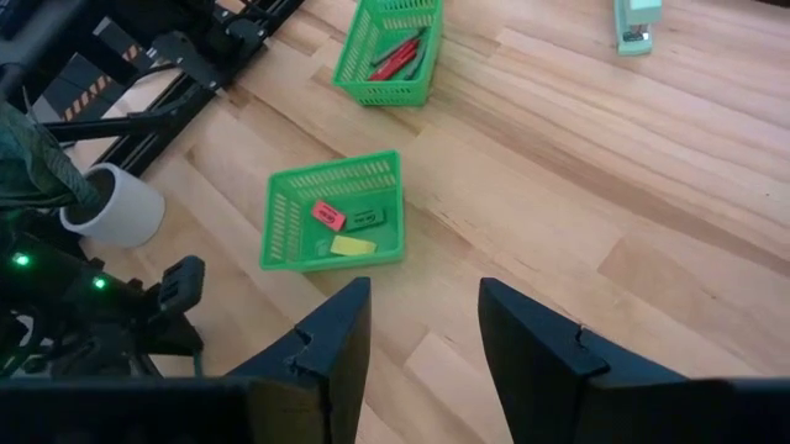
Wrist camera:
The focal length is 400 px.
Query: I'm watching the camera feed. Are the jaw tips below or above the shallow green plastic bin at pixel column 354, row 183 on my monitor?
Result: In the image, the jaw tips are below the shallow green plastic bin at pixel column 354, row 183.
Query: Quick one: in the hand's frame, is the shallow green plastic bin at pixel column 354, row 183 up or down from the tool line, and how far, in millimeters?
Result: Move the gripper 60 millimetres down.
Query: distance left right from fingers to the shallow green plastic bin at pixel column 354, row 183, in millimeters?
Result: It's 51 millimetres to the left.
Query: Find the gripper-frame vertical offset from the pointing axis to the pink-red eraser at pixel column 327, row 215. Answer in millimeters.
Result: Move the gripper 97 millimetres down.
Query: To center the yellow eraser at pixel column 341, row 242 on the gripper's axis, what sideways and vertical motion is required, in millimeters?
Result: Shift 65 millimetres to the left and 119 millimetres down.
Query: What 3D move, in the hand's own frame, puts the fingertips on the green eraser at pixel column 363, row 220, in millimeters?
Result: The hand-frame displacement from the fingertips to the green eraser at pixel column 363, row 220 is 41 millimetres to the left, 99 millimetres down and 332 millimetres forward.
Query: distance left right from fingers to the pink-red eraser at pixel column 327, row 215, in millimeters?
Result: It's 83 millimetres to the left.
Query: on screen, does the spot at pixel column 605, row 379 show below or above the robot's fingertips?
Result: The spot at pixel column 605, row 379 appears below the robot's fingertips in the photo.
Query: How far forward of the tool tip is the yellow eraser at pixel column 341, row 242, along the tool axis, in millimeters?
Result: Approx. 314 millimetres.
